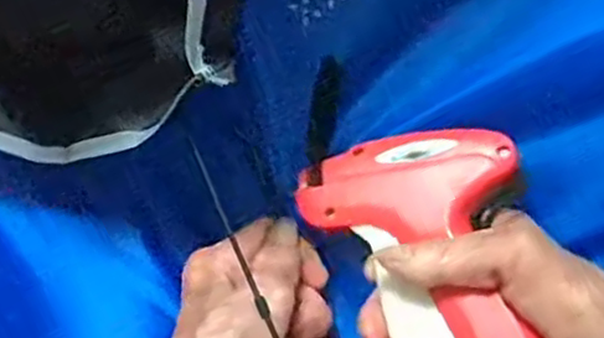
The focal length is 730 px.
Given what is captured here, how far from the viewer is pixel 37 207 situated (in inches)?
15.10

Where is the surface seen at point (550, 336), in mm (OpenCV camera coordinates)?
(96, 65, 282)

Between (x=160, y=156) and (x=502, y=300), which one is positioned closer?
(x=502, y=300)

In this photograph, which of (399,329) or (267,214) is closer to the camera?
(399,329)

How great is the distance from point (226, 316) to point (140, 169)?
10.6cm

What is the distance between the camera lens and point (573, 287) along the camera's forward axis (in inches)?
10.94

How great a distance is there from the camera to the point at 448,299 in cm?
30.3

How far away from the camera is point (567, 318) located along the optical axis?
0.911 feet

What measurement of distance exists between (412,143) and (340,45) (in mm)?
74

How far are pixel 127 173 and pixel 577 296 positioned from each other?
21.7 centimetres

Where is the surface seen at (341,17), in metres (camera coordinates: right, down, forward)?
(0.020, -0.077, 0.376)

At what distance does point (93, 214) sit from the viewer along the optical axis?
1.207 ft

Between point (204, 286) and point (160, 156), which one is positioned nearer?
point (204, 286)

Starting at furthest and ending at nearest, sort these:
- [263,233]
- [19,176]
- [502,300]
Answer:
1. [19,176]
2. [263,233]
3. [502,300]

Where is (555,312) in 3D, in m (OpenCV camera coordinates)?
(0.097, 0.055, 0.279)

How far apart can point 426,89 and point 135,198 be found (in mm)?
158

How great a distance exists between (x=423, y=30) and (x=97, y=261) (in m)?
0.20

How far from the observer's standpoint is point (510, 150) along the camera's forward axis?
0.32 meters

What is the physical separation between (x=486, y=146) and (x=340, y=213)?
0.07 meters

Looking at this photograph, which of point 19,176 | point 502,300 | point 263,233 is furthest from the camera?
point 19,176

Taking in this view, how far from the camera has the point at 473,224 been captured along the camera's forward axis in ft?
1.04

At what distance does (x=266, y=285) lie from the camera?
31.1cm

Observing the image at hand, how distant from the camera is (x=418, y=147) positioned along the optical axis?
33.0 centimetres
